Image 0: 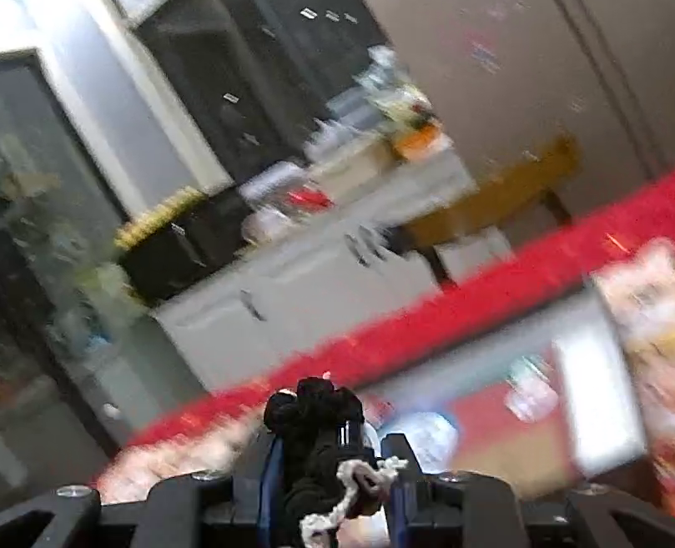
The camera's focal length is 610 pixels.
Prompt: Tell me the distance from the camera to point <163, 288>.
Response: 2.33 m

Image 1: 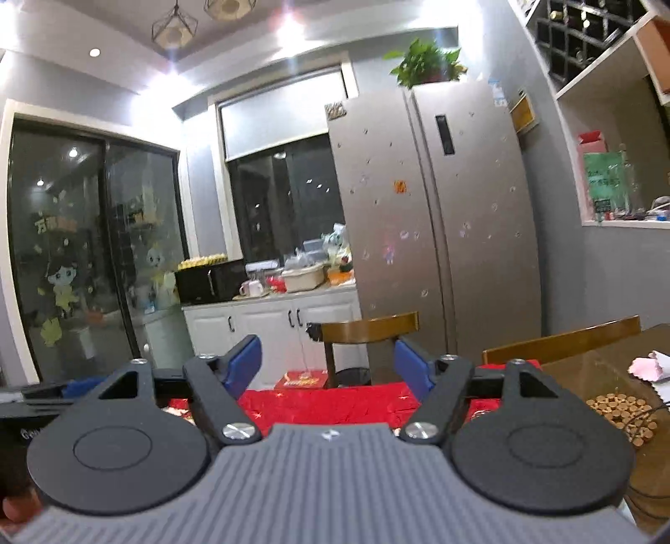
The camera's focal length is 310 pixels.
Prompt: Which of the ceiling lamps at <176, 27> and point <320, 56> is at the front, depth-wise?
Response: The ceiling lamps at <176, 27>

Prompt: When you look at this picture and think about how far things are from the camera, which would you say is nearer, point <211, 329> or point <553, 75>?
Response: Point <553, 75>

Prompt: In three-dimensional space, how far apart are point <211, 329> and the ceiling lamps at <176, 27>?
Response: 2.01 m

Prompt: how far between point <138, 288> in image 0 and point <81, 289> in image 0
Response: 0.23 m

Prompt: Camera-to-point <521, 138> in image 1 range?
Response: 1.30 m

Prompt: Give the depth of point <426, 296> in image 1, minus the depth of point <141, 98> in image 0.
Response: -1.08 m

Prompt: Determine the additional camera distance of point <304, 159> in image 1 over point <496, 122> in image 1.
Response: 1.07 m

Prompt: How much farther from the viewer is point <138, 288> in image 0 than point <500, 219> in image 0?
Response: 1.16 m

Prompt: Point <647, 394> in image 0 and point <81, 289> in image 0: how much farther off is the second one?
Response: 1.97 m

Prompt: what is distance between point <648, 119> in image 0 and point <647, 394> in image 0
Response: 1.20 m

